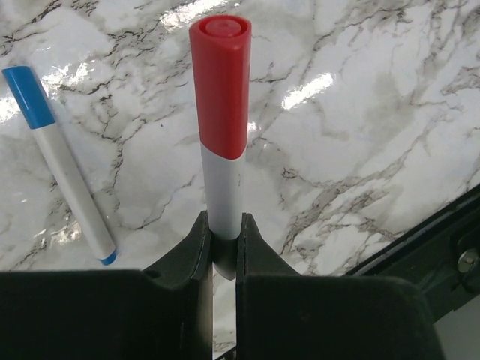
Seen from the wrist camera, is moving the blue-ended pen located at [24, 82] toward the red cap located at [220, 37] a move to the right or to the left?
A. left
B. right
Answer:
B
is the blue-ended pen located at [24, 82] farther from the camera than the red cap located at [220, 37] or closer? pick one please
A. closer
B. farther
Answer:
B
